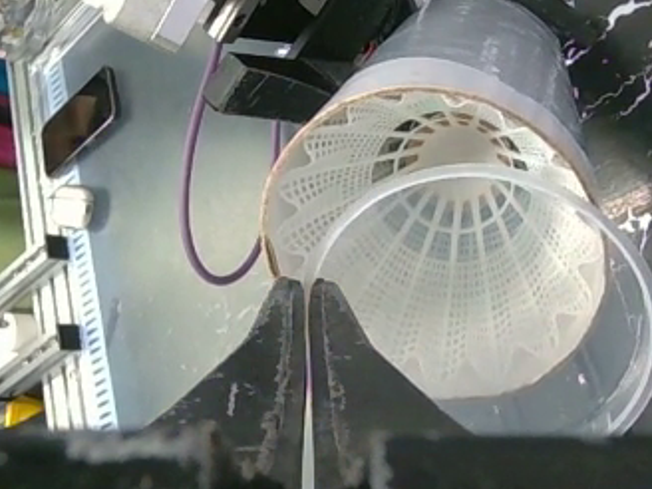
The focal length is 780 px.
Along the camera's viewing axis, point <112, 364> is 799 mm out.
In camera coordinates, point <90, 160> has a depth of 869 mm.
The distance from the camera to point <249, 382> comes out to 91 mm.
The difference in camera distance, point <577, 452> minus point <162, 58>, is -768 mm.
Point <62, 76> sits 931 mm from the camera.
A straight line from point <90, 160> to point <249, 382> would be 827 mm long.
